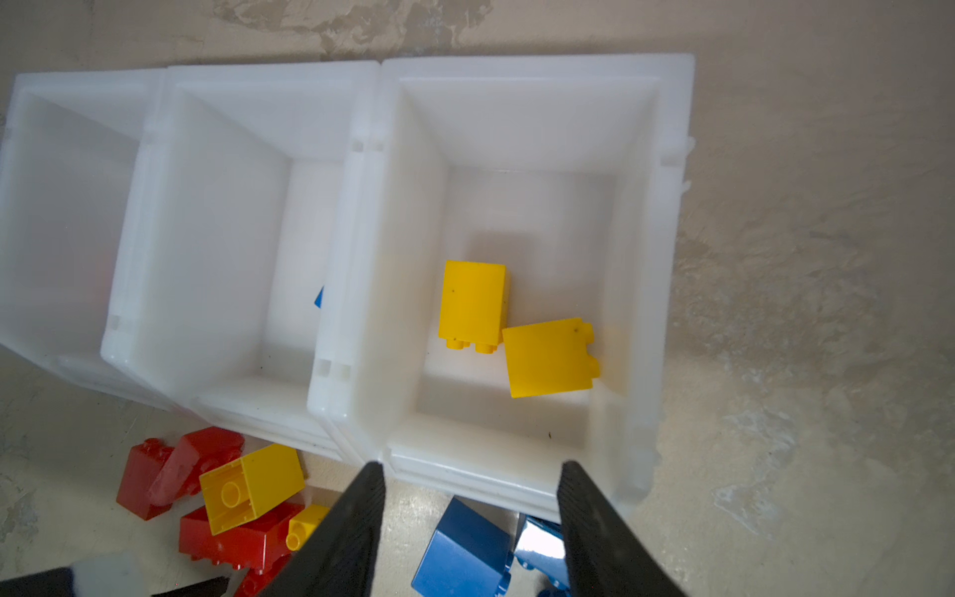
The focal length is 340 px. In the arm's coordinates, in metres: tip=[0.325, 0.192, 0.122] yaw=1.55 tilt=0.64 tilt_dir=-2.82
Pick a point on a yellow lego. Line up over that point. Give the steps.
Yellow lego: pixel (552, 365)
Going straight down, the gripper lands at: (512, 410)
Gap right in the image: about 0.023 m
Gap up in the image: about 0.026 m
Image right, in the arm's axes = (cos(yaw), sin(yaw)) = (cos(1.55), sin(1.55)) = (0.021, 1.000)
Image up, in the arm's axes = (-sin(yaw), cos(yaw)) = (-1.000, 0.021)
Move = gap right * image right + gap up * image up = 0.023 * (0.021, 1.000) + 0.026 * (-1.000, 0.021) = (-0.026, 0.024) m
New position = tip + move = (0.325, 0.192) + (-0.026, 0.024) = (0.299, 0.216) m
Length of the move = sqrt((-0.026)^2 + 0.024^2) = 0.035 m
Lined up before the move (within 0.02 m)? 0.035 >= 0.02, so no
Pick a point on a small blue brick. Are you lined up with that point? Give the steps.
Small blue brick: pixel (465, 562)
Going straight down, the gripper lands at: (512, 410)
Gap right in the image: about -0.022 m
Gap up in the image: about -0.065 m
Image right, in the arm's axes = (cos(yaw), sin(yaw)) = (cos(1.55), sin(1.55)) = (0.021, 1.000)
Image up, in the arm's axes = (-sin(yaw), cos(yaw)) = (-1.000, 0.021)
Move = gap right * image right + gap up * image up = -0.022 * (0.021, 1.000) + (-0.065) * (-1.000, 0.021) = (0.065, -0.023) m
New position = tip + move = (0.325, 0.192) + (0.065, -0.023) = (0.390, 0.169) m
Length of the move = sqrt(0.065^2 + (-0.023)^2) = 0.069 m
Lined up (within 0.02 m)? 0.069 >= 0.02, so no
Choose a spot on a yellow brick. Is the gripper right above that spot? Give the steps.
Yellow brick: pixel (243, 488)
Going straight down, the gripper lands at: (512, 410)
Gap right in the image: about -0.151 m
Gap up in the image: about -0.040 m
Image right, in the arm's axes = (cos(yaw), sin(yaw)) = (cos(1.55), sin(1.55)) = (0.021, 1.000)
Image up, in the arm's axes = (-sin(yaw), cos(yaw)) = (-1.000, 0.021)
Move = gap right * image right + gap up * image up = -0.151 * (0.021, 1.000) + (-0.040) * (-1.000, 0.021) = (0.037, -0.152) m
New position = tip + move = (0.325, 0.192) + (0.037, -0.152) = (0.362, 0.040) m
Length of the move = sqrt(0.037^2 + (-0.152)^2) = 0.156 m
Lined up (within 0.02 m)? 0.156 >= 0.02, so no
